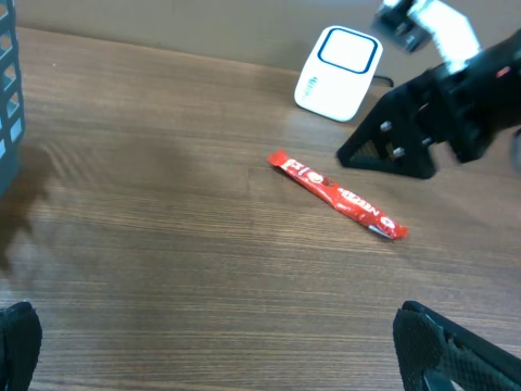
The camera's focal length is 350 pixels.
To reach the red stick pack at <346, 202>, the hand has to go right.
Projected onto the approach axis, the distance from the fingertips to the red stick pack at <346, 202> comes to 24.7 cm.
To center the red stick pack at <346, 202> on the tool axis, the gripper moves 12.6 cm right and 9.0 cm down.
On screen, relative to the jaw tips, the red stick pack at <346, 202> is higher.
